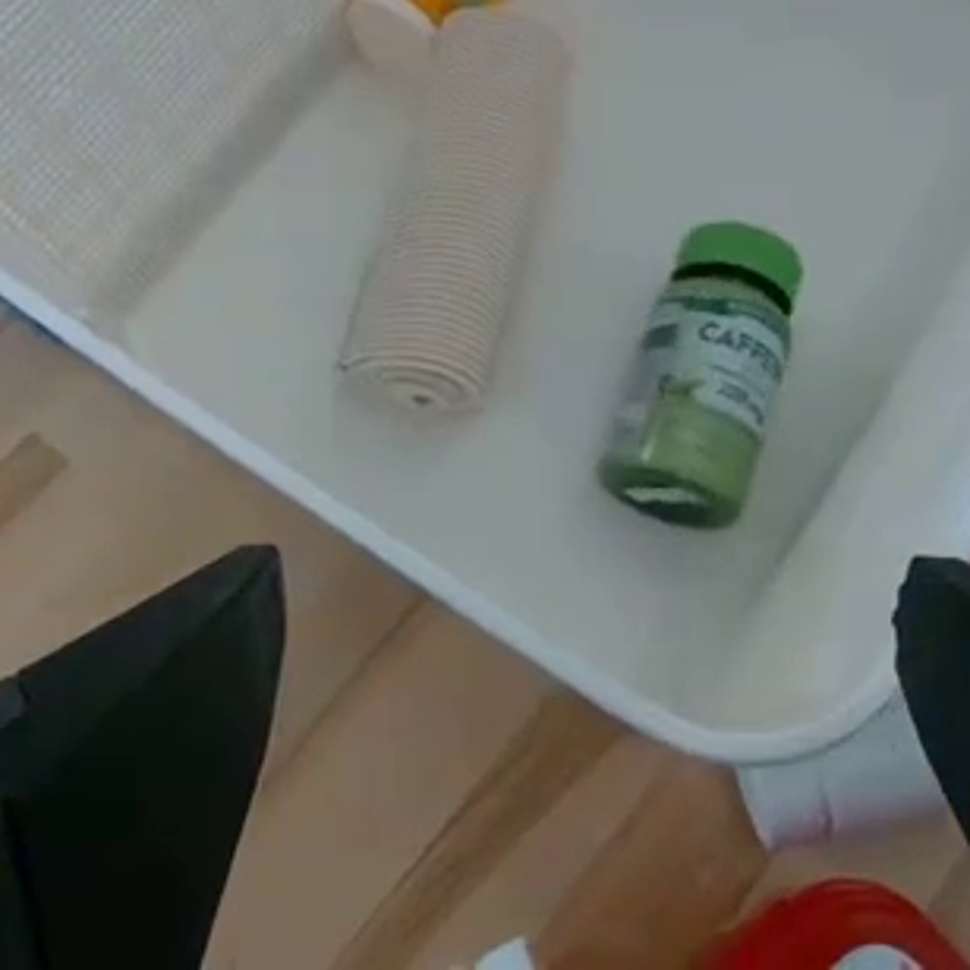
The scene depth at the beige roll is 15.0 in.
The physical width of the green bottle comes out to 1.9 in.
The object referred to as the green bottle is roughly 4.1 in long.
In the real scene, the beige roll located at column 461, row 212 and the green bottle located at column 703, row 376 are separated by 4.4 in, point to point.
